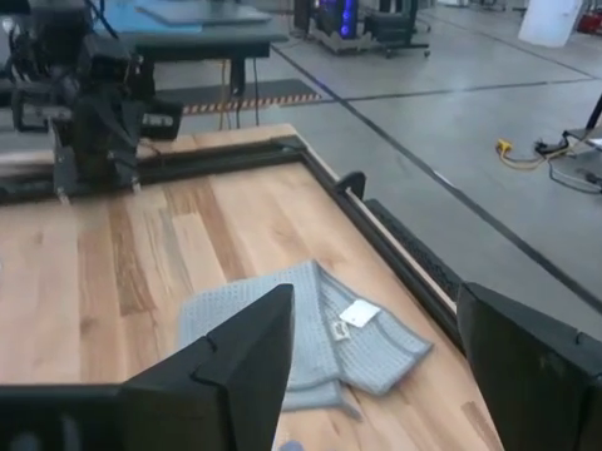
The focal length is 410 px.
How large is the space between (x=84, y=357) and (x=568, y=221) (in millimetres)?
2548

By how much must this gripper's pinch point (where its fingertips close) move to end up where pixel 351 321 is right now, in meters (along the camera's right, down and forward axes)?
(0.042, 0.097, 0.383)

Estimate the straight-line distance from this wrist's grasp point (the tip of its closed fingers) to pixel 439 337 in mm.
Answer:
436

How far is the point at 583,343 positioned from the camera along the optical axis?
2.61 inches

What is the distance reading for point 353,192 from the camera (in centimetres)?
74.4

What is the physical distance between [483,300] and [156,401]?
7.3 cm

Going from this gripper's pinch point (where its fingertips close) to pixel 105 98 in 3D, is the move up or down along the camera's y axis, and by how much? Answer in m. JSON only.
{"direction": "up", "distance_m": 0.174}

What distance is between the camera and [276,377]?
8.7cm

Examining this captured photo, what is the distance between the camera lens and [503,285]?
180.4 cm

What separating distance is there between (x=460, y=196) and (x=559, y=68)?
3.626m

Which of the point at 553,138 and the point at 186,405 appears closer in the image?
the point at 186,405

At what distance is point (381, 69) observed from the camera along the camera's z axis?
4.354m

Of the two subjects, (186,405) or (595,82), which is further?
(595,82)

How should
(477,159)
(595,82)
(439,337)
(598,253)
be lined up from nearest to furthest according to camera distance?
(439,337) < (598,253) < (477,159) < (595,82)

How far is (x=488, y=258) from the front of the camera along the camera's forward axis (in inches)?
76.73

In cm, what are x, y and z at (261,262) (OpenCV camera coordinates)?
(-5.5, 5.3, 59.4)

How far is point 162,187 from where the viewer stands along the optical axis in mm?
737

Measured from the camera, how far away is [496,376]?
0.273ft

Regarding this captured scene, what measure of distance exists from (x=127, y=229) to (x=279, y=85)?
131.87 inches

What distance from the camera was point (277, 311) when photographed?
0.086 metres

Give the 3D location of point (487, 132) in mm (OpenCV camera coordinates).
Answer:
(1516, -760, 3183)

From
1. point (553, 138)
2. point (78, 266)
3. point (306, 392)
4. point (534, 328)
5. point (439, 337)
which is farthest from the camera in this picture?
point (553, 138)

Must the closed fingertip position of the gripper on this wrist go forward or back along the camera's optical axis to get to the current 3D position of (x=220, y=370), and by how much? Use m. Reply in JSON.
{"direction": "back", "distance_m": 0.045}

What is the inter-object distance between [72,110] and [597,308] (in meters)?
2.050

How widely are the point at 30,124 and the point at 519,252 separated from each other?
6.892 feet

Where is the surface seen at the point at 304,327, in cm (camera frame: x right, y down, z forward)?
(0.5, 12.0, 47.7)

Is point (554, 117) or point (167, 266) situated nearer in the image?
point (167, 266)
